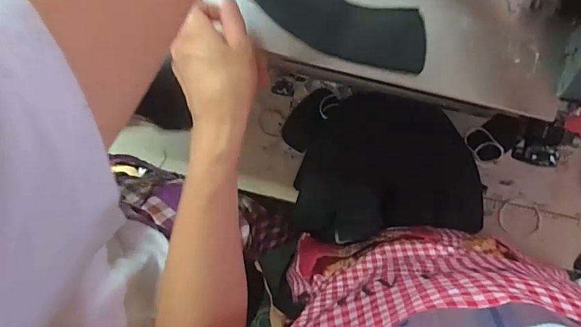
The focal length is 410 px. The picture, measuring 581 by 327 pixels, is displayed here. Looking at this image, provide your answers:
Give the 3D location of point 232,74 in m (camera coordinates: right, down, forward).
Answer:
(-0.045, -0.068, 0.312)

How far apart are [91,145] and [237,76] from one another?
6.91 inches

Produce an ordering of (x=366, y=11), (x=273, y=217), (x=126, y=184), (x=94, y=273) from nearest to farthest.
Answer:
(x=94, y=273)
(x=366, y=11)
(x=126, y=184)
(x=273, y=217)

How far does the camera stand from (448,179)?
1.637ft

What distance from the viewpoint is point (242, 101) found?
31.6 cm

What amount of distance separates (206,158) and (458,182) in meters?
0.326

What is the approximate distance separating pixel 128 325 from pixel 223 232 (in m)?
0.107

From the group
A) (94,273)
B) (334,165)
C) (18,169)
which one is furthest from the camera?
(334,165)

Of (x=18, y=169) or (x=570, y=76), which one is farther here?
(x=570, y=76)

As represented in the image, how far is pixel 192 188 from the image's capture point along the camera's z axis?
1.031ft

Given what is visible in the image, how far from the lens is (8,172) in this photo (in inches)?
5.16

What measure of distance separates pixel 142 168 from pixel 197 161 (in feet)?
1.008

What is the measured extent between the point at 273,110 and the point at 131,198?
0.222 meters

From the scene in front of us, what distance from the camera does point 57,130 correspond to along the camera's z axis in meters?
0.139

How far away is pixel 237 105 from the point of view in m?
0.313

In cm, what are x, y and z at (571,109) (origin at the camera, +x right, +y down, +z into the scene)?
(23.3, -4.5, 33.7)

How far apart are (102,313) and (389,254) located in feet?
0.774

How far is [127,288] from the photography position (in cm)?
32.8

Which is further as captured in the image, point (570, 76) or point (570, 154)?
point (570, 154)

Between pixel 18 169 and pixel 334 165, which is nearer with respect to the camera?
pixel 18 169

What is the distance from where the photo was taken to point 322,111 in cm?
55.8

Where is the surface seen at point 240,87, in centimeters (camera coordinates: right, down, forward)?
(-3.9, -5.9, 31.5)

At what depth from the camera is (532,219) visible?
525 millimetres
